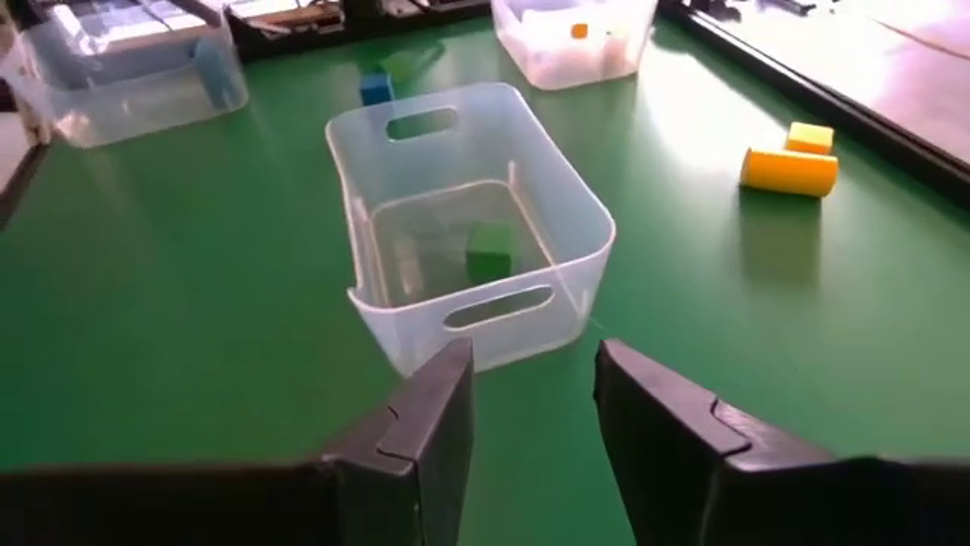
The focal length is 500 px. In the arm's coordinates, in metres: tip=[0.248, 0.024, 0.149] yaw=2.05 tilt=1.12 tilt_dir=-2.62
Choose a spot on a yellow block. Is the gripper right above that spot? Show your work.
Yellow block: pixel (785, 172)
Going straight down, the gripper lands: below the image
Error right in the image ≈ 0.194 m
Error up in the image ≈ 0.248 m
Image right, in the arm's axes = (cos(yaw), sin(yaw)) = (cos(2.05), sin(2.05)) = (-0.461, 0.887)
Image up, in the arm's axes = (-sin(yaw), cos(yaw)) = (-0.887, -0.461)
Move = error right × image right + error up × image up = 0.194 × (-0.461, 0.887) + 0.248 × (-0.887, -0.461) = (-0.309, 0.058) m
Target = tip + move = (0.248, 0.024) + (-0.309, 0.058) = (-0.061, 0.082) m
Length of the move = √((-0.309)² + 0.058²) = 0.314 m
Lined up (within 0.02 m)? 0.314 ≥ 0.02, so no
